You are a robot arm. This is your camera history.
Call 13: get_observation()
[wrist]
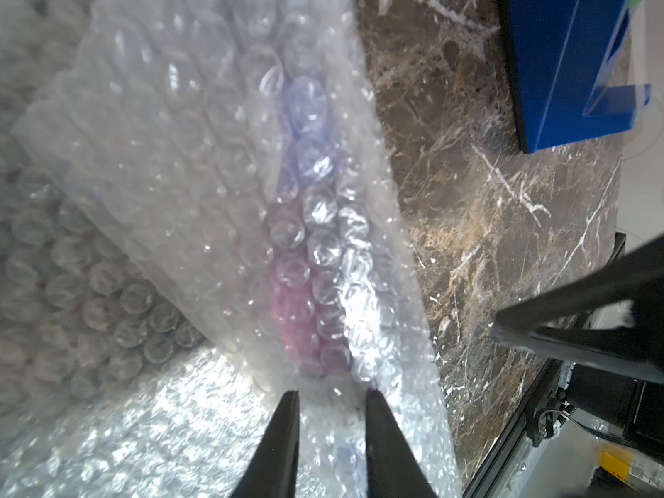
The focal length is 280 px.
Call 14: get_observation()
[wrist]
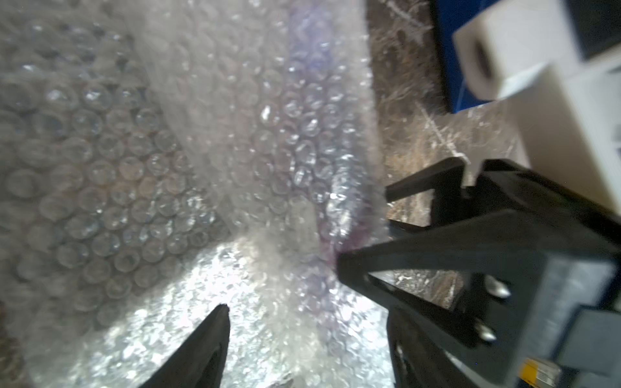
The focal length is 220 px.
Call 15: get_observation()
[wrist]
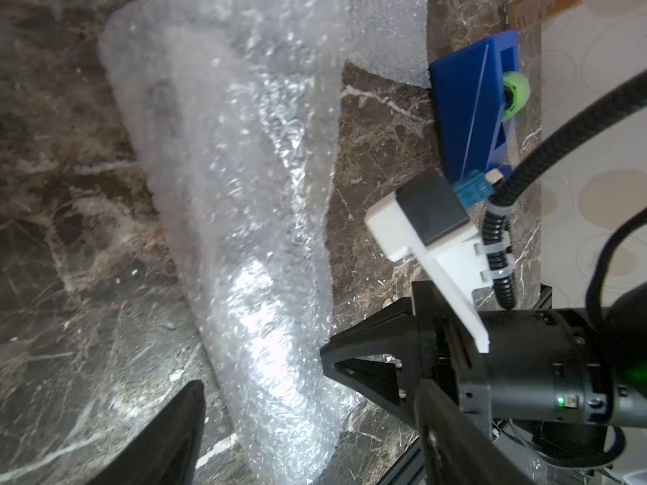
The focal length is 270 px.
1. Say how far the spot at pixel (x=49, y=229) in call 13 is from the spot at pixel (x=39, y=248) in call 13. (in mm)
6mm
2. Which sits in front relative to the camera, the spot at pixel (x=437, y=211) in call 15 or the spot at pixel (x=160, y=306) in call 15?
the spot at pixel (x=437, y=211) in call 15
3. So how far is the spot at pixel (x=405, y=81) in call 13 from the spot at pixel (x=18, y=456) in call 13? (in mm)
214mm
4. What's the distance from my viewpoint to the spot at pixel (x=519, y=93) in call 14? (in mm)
90mm
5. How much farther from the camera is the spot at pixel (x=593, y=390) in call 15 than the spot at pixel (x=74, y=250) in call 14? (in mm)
49mm
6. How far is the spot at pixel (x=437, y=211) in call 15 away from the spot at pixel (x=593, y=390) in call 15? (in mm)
111mm
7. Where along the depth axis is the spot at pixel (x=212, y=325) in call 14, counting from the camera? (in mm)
80mm
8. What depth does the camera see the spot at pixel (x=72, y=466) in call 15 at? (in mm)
145mm
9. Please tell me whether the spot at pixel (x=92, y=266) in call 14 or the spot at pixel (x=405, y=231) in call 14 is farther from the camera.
the spot at pixel (x=405, y=231) in call 14
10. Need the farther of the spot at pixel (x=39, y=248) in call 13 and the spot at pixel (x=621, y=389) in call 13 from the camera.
the spot at pixel (x=621, y=389) in call 13
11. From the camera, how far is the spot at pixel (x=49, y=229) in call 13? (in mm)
83mm
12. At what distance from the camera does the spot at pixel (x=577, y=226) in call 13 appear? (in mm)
361mm
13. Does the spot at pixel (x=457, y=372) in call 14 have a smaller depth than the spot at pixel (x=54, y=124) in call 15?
yes
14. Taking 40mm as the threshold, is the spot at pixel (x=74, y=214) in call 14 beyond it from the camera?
yes
